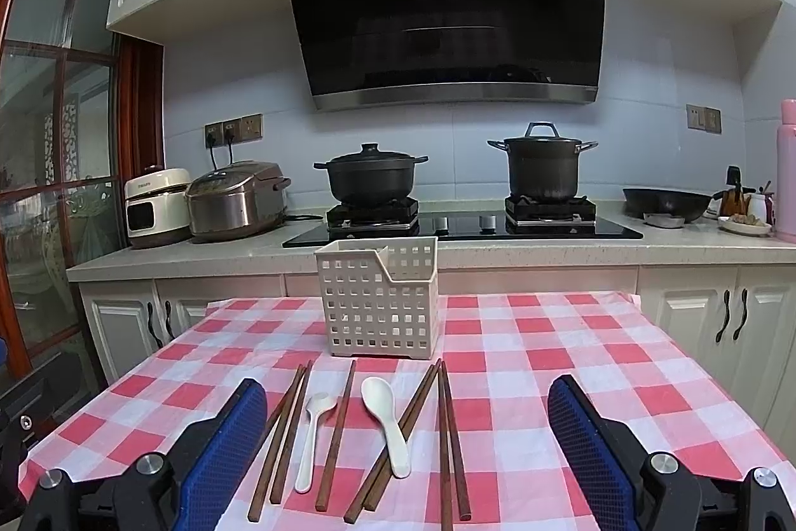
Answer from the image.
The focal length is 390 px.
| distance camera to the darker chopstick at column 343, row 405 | 16 inches |
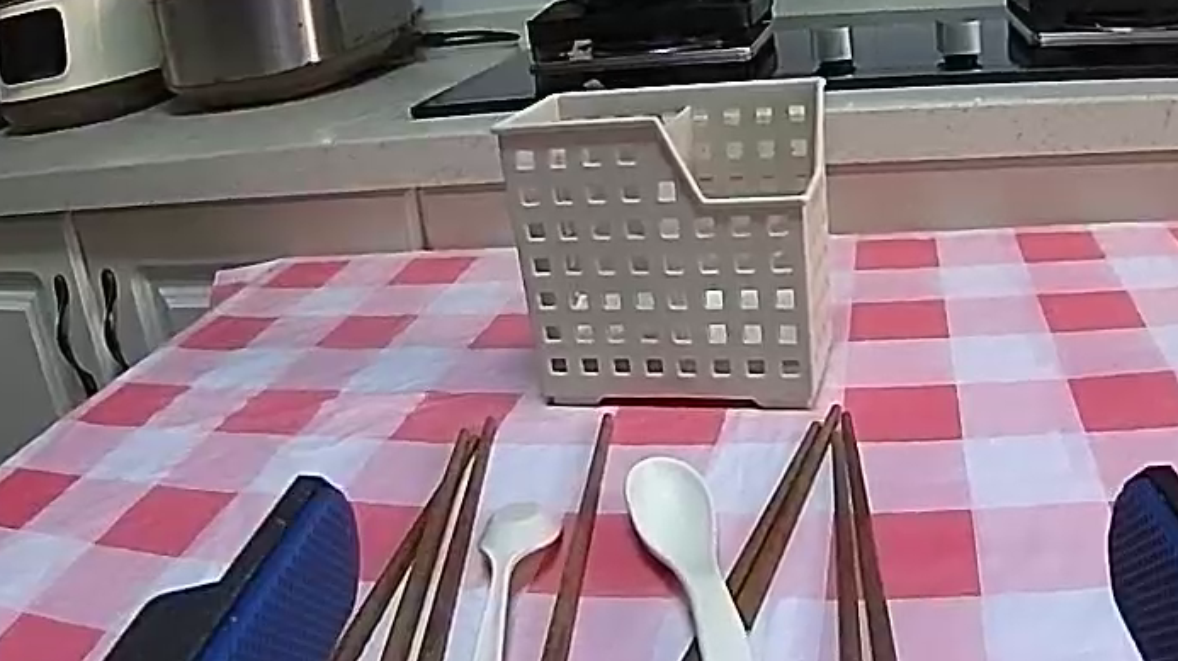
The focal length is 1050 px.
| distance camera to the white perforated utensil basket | 19 inches |
